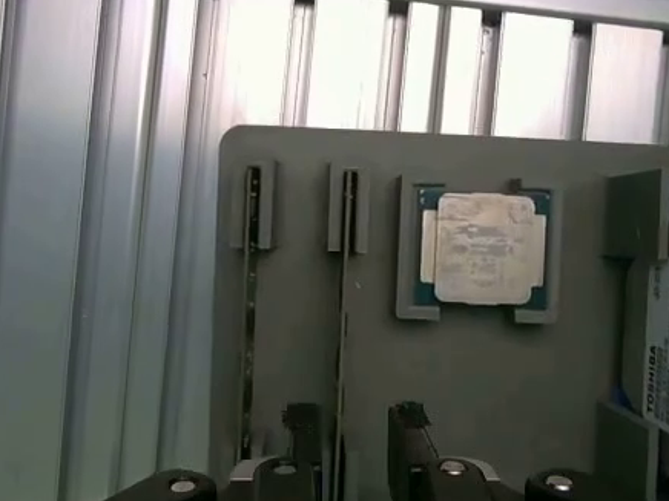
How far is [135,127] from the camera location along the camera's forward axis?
250mm

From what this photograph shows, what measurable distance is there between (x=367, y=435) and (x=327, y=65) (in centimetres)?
15.5

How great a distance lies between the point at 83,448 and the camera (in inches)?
9.95

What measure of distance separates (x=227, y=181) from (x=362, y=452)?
4.88 inches

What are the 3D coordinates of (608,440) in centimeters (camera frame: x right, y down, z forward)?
(11.0, 7.7, 24.5)

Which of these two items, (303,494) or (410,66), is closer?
(303,494)

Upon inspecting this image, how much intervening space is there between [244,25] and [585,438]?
0.735 feet

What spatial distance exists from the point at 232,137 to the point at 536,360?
0.509 ft

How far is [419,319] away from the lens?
0.24 meters

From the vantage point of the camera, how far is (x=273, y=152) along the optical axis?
0.24m

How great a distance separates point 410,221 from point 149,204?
0.11m

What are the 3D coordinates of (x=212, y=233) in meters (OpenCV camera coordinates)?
(-0.051, -0.007, 0.252)

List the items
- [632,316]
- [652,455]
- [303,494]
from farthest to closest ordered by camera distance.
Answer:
[632,316] > [652,455] > [303,494]

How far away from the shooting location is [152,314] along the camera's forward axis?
25.2 cm

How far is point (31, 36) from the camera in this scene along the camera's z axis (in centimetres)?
24.7

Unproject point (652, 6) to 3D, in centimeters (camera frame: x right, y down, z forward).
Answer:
(13.7, -10.5, 25.7)

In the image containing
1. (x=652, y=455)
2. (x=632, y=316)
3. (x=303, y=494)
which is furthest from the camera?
(x=632, y=316)

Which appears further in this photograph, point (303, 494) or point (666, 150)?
point (666, 150)

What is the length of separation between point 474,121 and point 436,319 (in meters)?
0.09

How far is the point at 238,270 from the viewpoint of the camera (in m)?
0.24

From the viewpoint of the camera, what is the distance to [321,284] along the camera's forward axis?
0.808 feet

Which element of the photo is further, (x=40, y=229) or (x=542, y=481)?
(x=40, y=229)

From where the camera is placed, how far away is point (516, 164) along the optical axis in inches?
9.79
